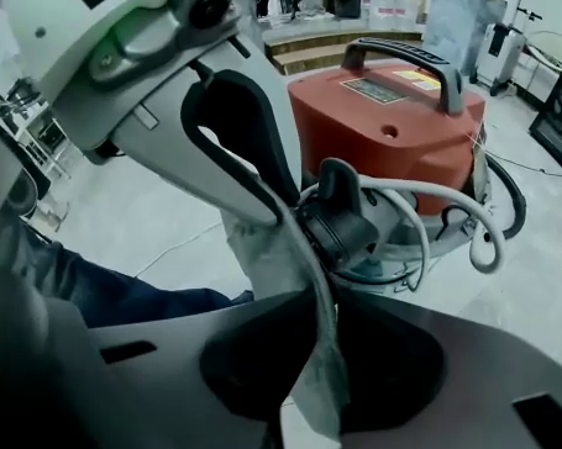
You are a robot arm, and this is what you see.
### I'd like the distance from the camera to the spot at pixel column 235, row 206. Answer in a sentence.
I'd say 10.6 cm.

### Quick check: how far is the spot at pixel column 394, row 257 from the spot at pixel column 418, row 59? Tell me briefly.
Estimated: 19.4 cm.

### Between the spot at pixel column 468, row 249 and the spot at pixel column 477, row 156, how far is it? Tell me briefly.
Around 50.3 cm, point to point.

